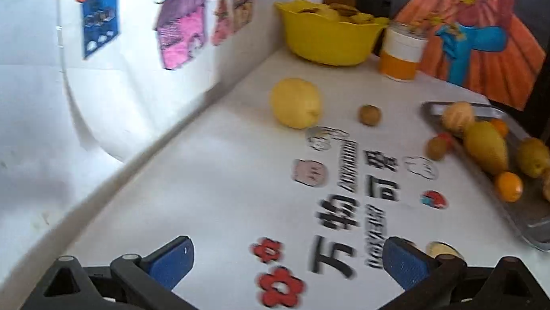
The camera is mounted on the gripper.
Q1. Confirm or deny: the yellow lemon is wider than 20 millimetres.
A1. yep

Q2. I'm wondering how far the yellow bowl at pixel x=328, y=40 is from the yellow lemon at pixel x=295, y=103. Use millimetres.
A2. 222 millimetres

Q3. In this picture, how far from the camera is the metal tray, in millimetres?
A3. 234 millimetres

